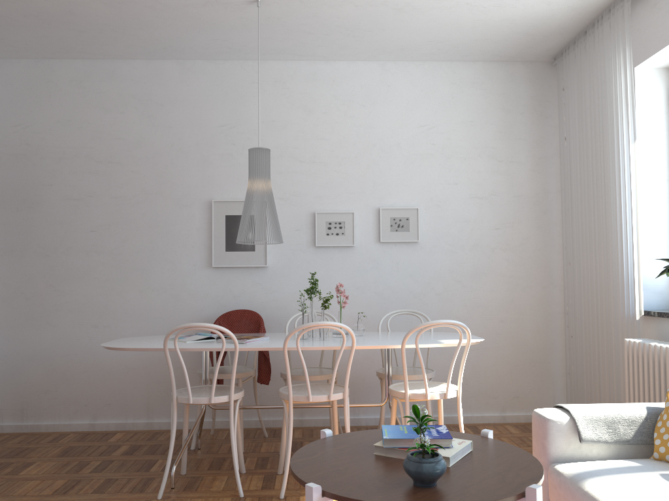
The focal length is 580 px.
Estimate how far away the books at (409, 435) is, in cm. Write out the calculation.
Edge pixels: (382, 437), (452, 437)
Physical span ≈ 18.5 cm
Span in pixels = 452 - 382 = 70 px
Depth = focal length * physical span / span in pixels = 580 * 18.5 / 70 = 153.3 cm
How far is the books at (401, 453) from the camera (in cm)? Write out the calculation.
Edge pixels: (374, 452), (472, 449)
Physical span ≈ 25.8 cm
Span in pixels = sqrt((472 - 374)^2 + (452 - 449)^2) = 98 px
Depth = focal length * physical span / span in pixels = 580 * 25.8 / 98 = 152.7 cm
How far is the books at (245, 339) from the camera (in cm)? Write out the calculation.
Edge pixels: (216, 339), (268, 338)
Physical span ≈ 31.8 cm
Span in pixels = sqrt((268 - 216)^2 + (339 - 338)^2) = 52 px
Depth = focal length * physical span / span in pixels = 580 * 31.8 / 52 = 354.7 cm
